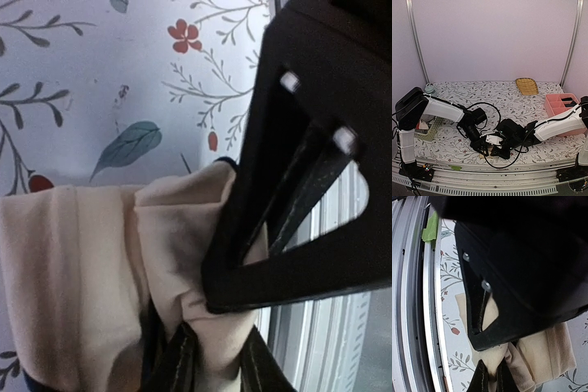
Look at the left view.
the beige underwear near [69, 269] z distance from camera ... 6.8 cm
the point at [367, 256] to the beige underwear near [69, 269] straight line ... 6.9 cm
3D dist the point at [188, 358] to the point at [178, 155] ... 7.2 cm
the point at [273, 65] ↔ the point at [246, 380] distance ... 8.6 cm
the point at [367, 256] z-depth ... 3.3 cm
